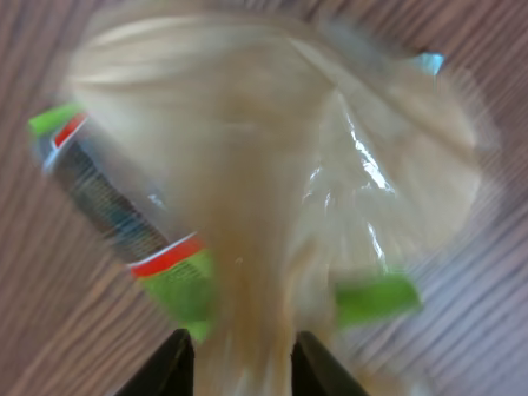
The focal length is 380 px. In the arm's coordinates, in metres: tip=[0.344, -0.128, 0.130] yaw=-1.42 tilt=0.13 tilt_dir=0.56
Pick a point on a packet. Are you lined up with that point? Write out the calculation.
Packet: at (268, 153)
Where the gripper would land: (253, 203)
Error right in the image ≈ 0.008 m
Error up in the image ≈ 0.027 m
Image right, in the arm's axes = (cos(yaw), sin(yaw)) = (cos(-1.42), sin(-1.42)) = (0.150, -0.989)
Image up, in the arm's axes = (-sin(yaw), cos(yaw)) = (0.989, 0.150)
Move = error right × image right + error up × image up = 0.008 × (0.150, -0.989) + 0.027 × (0.989, 0.150) = (0.028, -0.004) m
Goal = tip + move = (0.344, -0.128) + (0.028, -0.004) = (0.372, -0.132) m
Distance to move = √(0.028² + (-0.004)²) = 0.028 m
Lined up (within 0.02 m)? 0.028 ≥ 0.02, so no
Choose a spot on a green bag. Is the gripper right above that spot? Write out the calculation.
Green bag: at (176, 283)
Where the gripper would land: (253, 203)
Error right in the image ≈ -0.047 m
Error up in the image ≈ -0.054 m
Image right, in the arm's axes = (cos(yaw), sin(yaw)) = (cos(-1.42), sin(-1.42)) = (0.150, -0.989)
Image up, in the arm's axes = (-sin(yaw), cos(yaw)) = (0.989, 0.150)
Move = error right × image right + error up × image up = -0.047 × (0.150, -0.989) + (-0.054) × (0.989, 0.150) = (-0.060, 0.038) m
Goal = tip + move = (0.344, -0.128) + (-0.060, 0.038) = (0.284, -0.090) m
Distance to move = √((-0.060)² + 0.038²) = 0.071 m
Lined up (within 0.02 m)? 0.071 ≥ 0.02, so no
